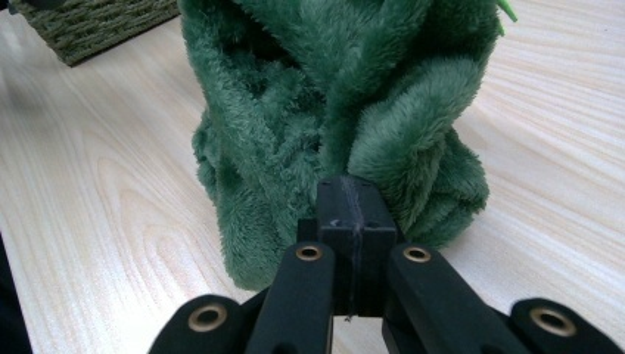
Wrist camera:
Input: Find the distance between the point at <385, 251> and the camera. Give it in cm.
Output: 7.4 centimetres, roughly.
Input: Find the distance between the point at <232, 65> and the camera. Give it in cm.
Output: 12.7 centimetres, roughly.
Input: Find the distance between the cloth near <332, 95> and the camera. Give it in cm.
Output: 11.5 centimetres, roughly.
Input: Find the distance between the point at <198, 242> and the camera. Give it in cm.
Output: 17.2 centimetres, roughly.
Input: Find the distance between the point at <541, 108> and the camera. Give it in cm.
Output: 19.4 centimetres, roughly.
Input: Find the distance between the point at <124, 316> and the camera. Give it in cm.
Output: 15.3 centimetres, roughly.
